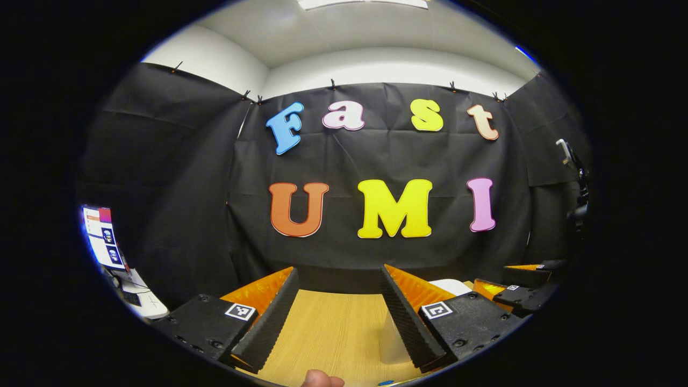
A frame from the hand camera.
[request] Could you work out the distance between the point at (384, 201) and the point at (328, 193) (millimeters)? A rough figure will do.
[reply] 250 mm
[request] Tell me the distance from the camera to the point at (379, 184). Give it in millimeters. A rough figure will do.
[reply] 730 mm
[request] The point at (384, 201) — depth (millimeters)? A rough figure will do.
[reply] 721 mm
